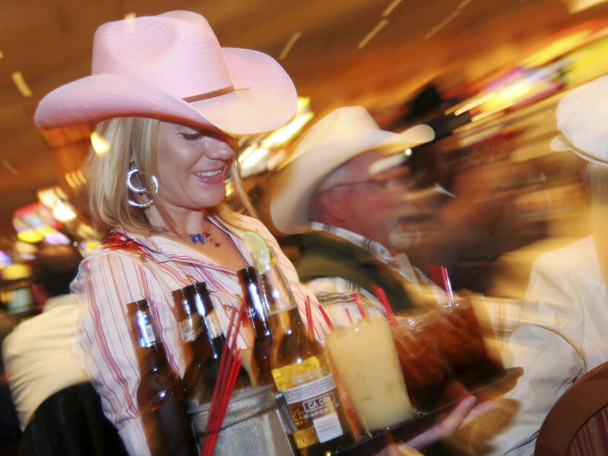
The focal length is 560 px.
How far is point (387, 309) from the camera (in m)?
0.899
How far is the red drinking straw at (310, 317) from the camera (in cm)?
93.5
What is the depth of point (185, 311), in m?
0.815
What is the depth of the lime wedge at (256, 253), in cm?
93.9
